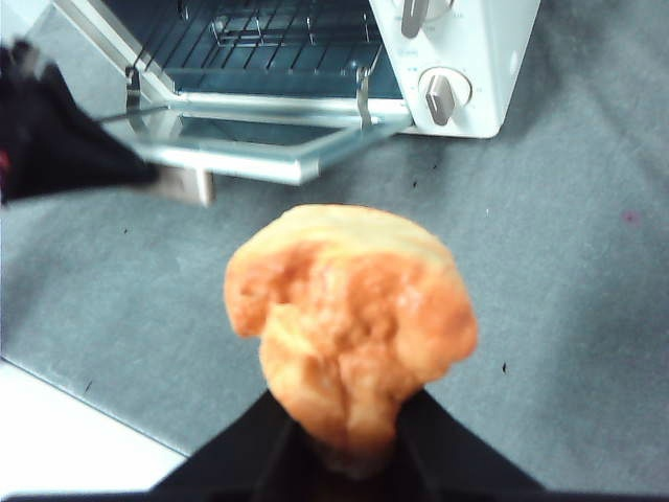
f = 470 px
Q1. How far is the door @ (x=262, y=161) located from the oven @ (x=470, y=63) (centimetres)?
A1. About 14.4 centimetres, straight-line.

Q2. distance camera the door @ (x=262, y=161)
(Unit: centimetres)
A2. That's 27.9 centimetres.

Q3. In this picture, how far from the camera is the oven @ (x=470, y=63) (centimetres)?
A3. It's roughly 29.6 centimetres from the lens.

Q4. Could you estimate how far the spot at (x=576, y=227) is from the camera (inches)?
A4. Depth: 13.0 inches.

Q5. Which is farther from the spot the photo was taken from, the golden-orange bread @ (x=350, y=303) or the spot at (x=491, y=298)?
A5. It would be the spot at (x=491, y=298).

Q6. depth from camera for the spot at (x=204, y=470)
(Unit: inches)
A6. About 2.8 inches from the camera.

